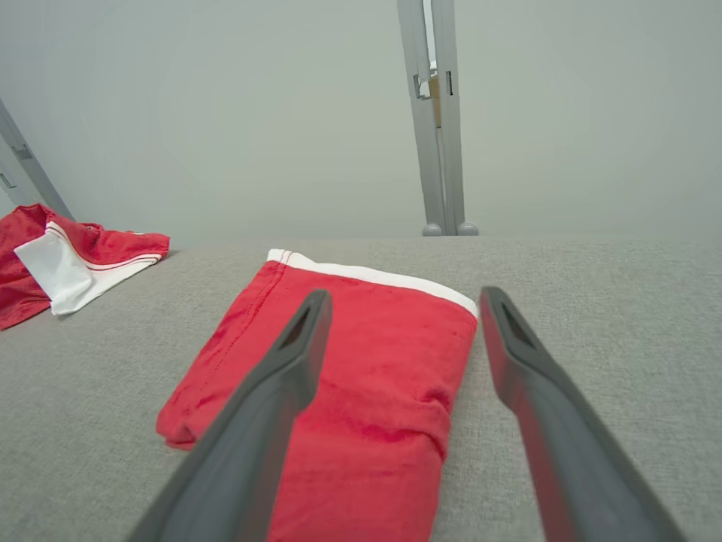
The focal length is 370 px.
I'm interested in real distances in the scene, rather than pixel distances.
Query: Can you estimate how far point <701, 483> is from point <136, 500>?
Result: 29.2 cm
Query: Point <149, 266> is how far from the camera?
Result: 49.6 cm
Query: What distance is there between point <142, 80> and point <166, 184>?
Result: 22.1 cm
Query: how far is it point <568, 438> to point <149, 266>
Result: 53.3 cm
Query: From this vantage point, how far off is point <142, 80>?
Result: 74.9 cm
